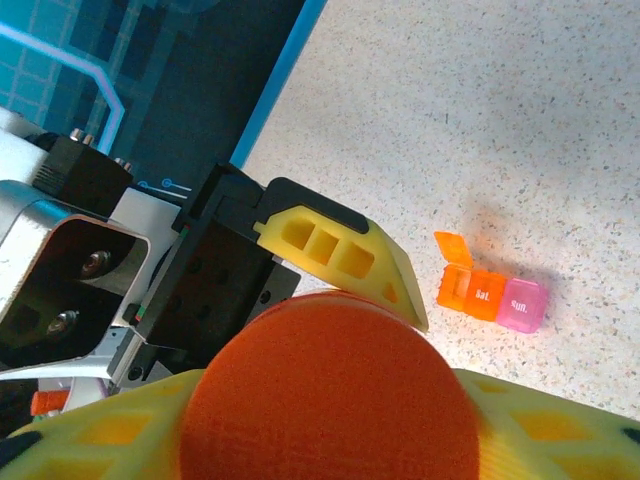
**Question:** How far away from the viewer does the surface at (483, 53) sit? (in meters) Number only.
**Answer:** 0.399

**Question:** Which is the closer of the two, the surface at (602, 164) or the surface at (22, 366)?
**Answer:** surface at (22, 366)

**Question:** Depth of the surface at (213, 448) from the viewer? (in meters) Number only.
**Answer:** 0.062

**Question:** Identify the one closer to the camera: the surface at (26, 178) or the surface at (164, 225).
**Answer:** surface at (26, 178)

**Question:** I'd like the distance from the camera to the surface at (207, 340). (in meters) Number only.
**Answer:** 0.171

